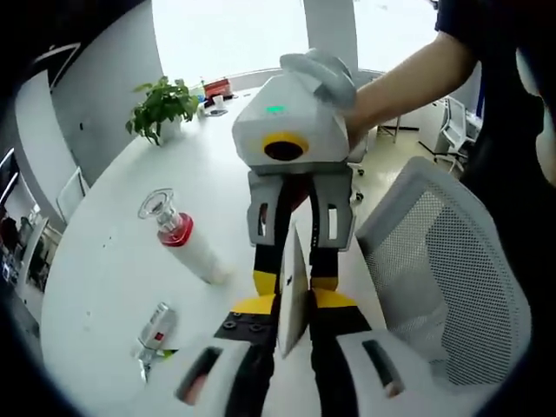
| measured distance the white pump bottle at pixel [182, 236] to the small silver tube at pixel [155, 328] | 16.9 cm. |
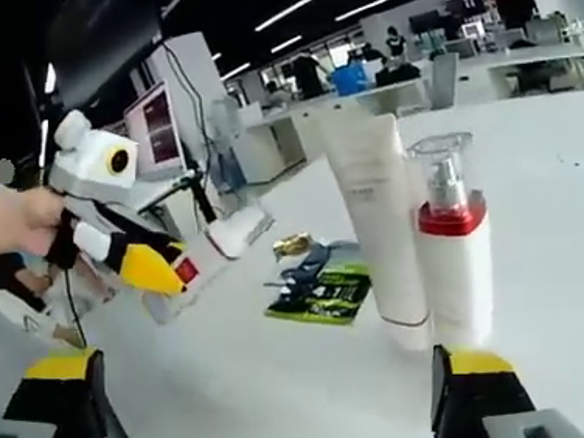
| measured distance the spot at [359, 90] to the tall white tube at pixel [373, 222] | 286.7 cm. |
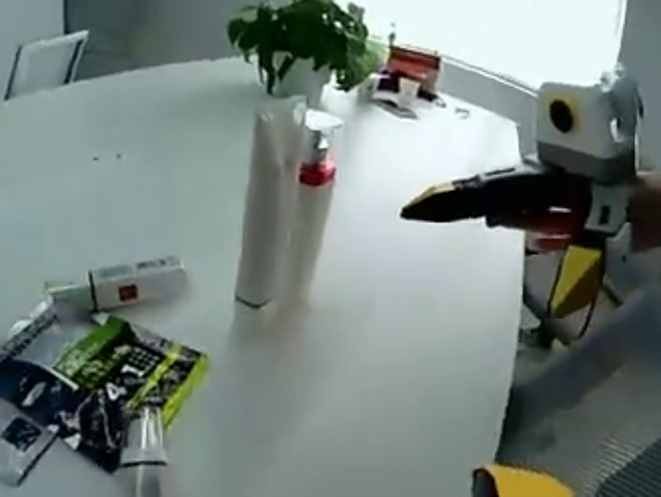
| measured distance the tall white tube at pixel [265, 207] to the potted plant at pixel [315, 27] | 82.8 cm. |
